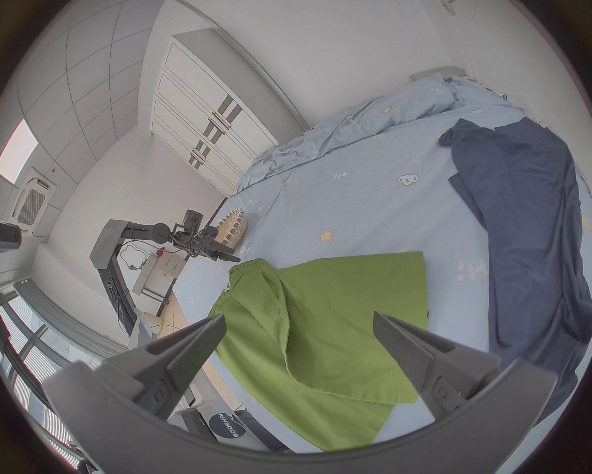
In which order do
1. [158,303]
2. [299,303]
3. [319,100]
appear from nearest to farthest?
1. [299,303]
2. [319,100]
3. [158,303]

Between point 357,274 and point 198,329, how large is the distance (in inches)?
9.44

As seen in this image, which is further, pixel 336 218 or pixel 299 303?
pixel 336 218

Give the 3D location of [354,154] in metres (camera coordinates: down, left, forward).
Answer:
(-0.298, -0.212, 0.517)

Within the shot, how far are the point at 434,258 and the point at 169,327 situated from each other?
3.31 metres

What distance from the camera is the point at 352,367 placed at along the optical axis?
183mm

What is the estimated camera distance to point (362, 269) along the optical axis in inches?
9.72

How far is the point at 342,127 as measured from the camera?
1.991ft

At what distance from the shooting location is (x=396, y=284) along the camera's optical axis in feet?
0.67

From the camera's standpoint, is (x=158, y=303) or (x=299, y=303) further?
(x=158, y=303)

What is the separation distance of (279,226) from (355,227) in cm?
27.1

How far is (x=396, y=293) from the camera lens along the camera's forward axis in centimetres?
19.9

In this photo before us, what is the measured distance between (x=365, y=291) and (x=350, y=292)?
26 mm

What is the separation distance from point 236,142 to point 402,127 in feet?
5.09

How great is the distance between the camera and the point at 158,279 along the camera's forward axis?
8.194 feet

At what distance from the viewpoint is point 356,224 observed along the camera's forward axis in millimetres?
347

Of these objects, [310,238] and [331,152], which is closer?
[310,238]

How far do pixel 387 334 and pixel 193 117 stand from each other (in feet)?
7.00

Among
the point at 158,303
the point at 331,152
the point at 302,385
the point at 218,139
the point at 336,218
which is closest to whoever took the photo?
the point at 302,385

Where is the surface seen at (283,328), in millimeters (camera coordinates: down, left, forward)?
(167, 22, 269)

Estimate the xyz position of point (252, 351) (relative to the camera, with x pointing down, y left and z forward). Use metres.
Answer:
(0.240, 0.089, 0.287)

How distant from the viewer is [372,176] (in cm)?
39.8

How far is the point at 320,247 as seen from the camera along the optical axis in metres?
0.37
